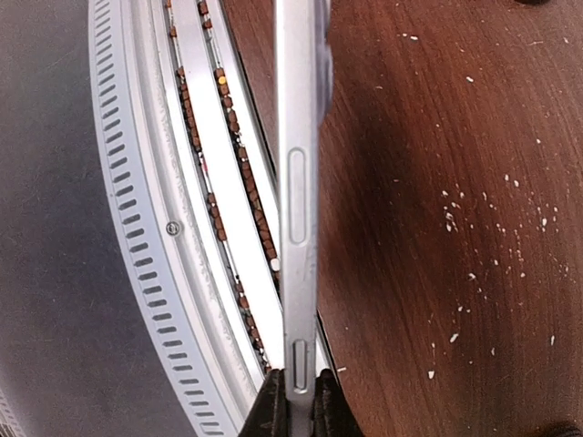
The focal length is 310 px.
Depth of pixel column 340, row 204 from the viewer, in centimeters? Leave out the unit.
19.8
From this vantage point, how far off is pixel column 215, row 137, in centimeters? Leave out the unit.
20.4
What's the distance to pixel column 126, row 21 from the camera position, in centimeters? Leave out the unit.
20.6
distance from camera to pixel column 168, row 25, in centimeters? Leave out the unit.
20.6
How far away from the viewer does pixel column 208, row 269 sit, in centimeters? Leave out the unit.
20.5
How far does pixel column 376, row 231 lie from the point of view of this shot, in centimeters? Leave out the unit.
19.7
